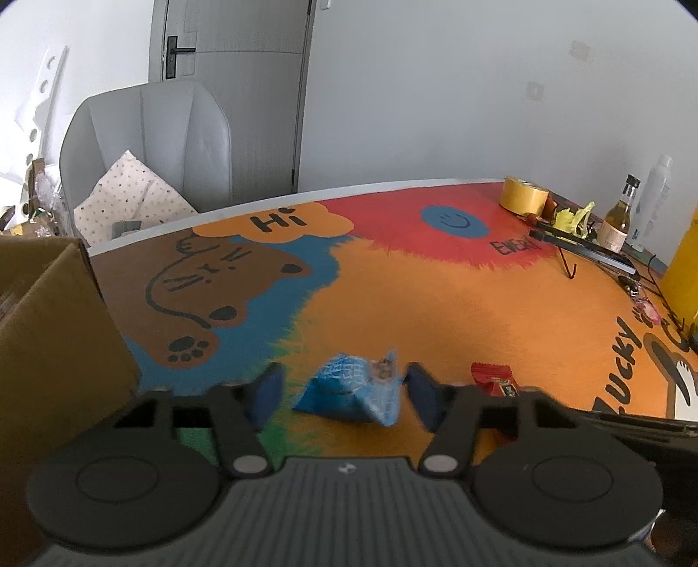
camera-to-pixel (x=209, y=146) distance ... 73.2 cm
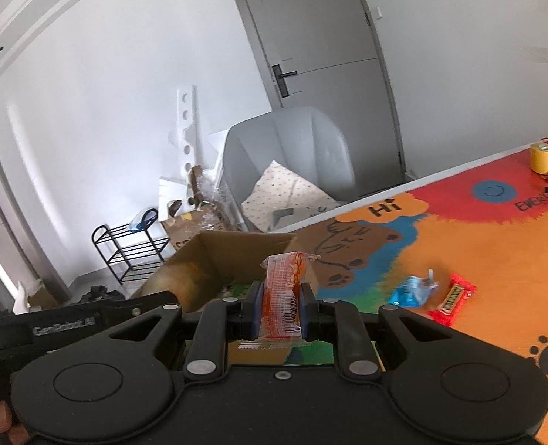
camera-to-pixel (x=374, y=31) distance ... 151.1 cm
